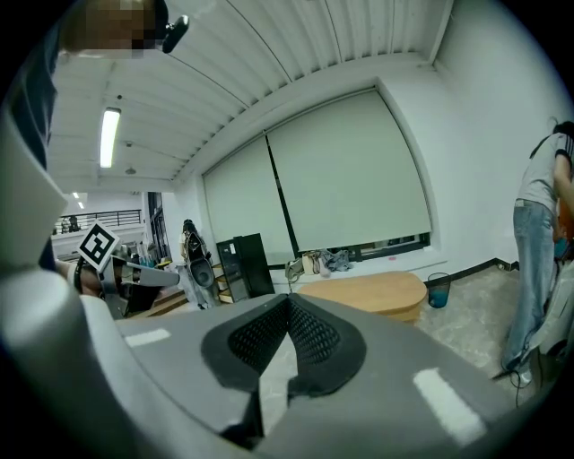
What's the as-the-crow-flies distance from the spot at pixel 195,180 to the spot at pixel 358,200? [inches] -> It comes to 116in.
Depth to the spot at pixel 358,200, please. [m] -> I'd say 1.41m.
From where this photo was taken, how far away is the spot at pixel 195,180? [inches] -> Depth: 93in.
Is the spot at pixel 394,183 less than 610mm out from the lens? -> no
